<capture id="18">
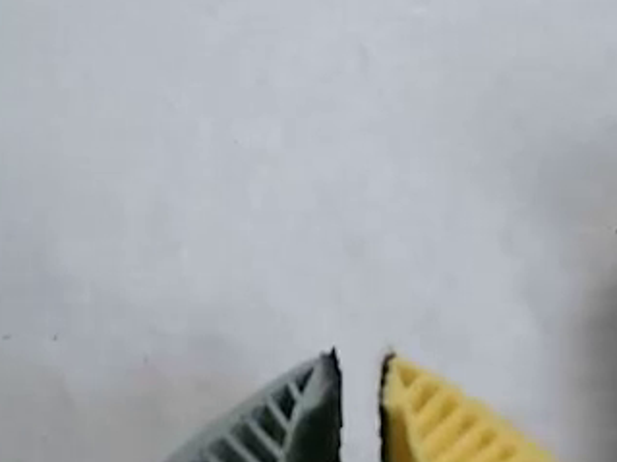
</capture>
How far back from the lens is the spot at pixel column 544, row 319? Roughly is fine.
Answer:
About 8 inches
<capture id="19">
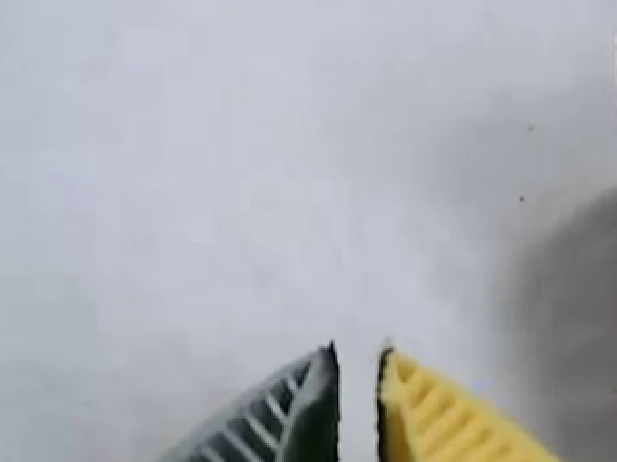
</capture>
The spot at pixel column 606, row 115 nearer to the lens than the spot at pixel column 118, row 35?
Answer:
Yes
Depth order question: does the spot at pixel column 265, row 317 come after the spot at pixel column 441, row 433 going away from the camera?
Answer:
Yes
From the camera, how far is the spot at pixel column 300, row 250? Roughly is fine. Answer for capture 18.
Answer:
About 9 inches
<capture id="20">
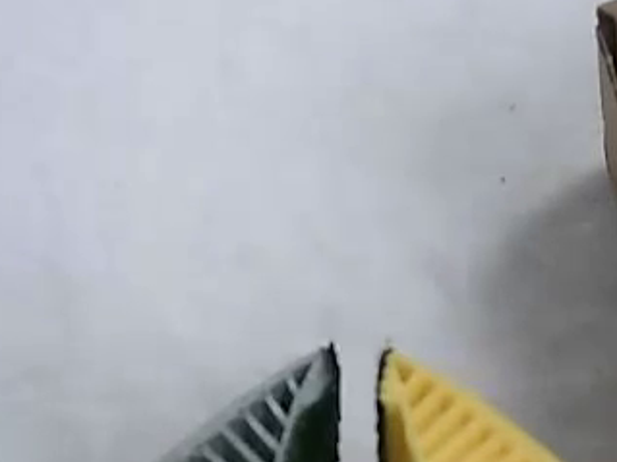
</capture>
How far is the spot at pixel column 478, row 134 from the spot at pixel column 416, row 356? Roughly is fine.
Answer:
About 2 inches
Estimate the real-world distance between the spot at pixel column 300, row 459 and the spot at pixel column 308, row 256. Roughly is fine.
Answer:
About 4 inches
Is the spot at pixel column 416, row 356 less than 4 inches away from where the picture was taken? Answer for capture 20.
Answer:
No
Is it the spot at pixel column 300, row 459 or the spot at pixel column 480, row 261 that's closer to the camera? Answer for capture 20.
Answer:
The spot at pixel column 300, row 459
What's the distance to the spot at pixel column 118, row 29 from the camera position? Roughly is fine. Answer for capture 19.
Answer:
About 11 inches
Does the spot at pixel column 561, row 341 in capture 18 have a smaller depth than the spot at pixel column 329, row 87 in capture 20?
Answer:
Yes
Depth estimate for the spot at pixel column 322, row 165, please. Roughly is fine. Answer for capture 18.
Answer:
About 9 inches
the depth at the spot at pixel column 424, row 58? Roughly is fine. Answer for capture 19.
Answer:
About 9 inches
